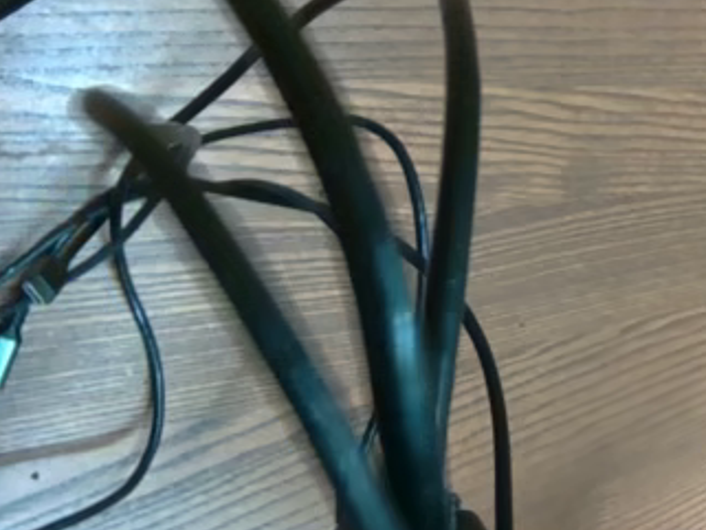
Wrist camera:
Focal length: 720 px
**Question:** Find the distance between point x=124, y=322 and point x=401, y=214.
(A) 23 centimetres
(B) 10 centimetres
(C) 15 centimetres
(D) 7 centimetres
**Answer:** C

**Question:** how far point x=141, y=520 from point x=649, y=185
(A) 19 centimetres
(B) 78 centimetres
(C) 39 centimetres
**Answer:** C

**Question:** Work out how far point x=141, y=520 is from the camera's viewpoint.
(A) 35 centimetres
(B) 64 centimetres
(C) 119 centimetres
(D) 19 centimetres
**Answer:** A

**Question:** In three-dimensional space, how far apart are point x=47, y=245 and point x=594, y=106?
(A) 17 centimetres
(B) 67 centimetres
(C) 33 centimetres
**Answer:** C

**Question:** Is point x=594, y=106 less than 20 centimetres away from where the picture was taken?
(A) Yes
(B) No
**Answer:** B

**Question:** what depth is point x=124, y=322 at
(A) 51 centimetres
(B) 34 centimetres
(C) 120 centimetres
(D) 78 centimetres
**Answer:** B

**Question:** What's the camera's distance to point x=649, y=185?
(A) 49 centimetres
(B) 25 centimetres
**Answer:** A

